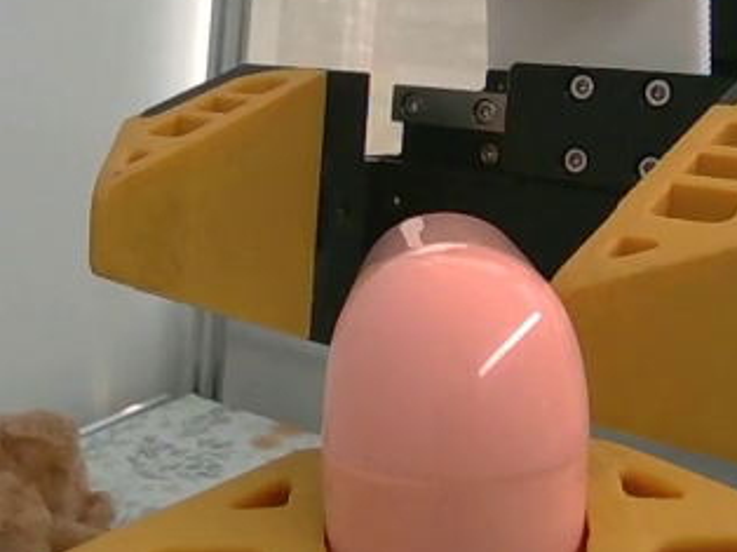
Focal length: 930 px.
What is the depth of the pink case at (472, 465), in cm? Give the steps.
Actual size: about 2.0 cm
Edges: (325, 465), (585, 465)
Apparent size = 585 - 325 = 260 px
Distance from the camera = focal length * actual size / apparent size = 930 * 2.0 / 260 = 7.2 cm
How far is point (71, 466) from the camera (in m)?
0.64
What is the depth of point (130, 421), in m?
0.88
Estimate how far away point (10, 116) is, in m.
0.79
